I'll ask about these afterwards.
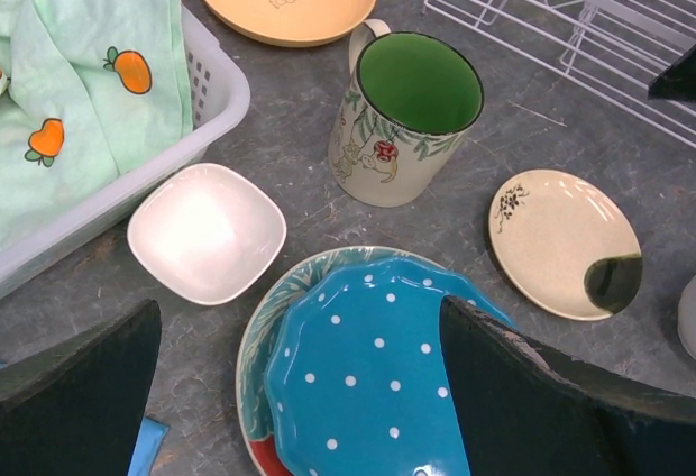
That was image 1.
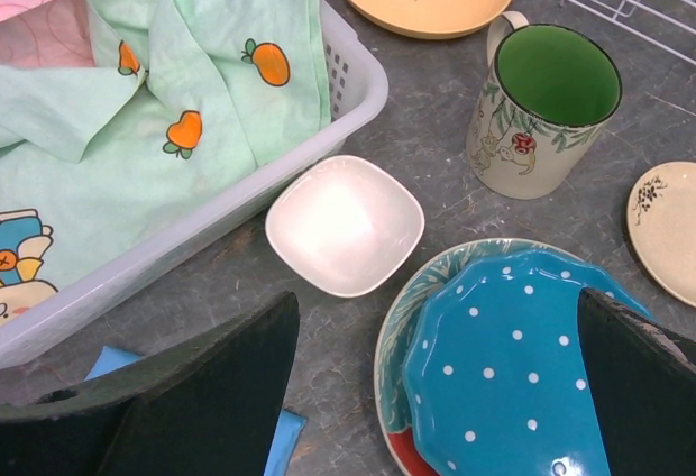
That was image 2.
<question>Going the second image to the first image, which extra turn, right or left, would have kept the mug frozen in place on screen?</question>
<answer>left</answer>
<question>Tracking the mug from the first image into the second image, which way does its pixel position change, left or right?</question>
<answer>right</answer>
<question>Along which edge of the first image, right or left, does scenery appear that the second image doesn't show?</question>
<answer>right</answer>
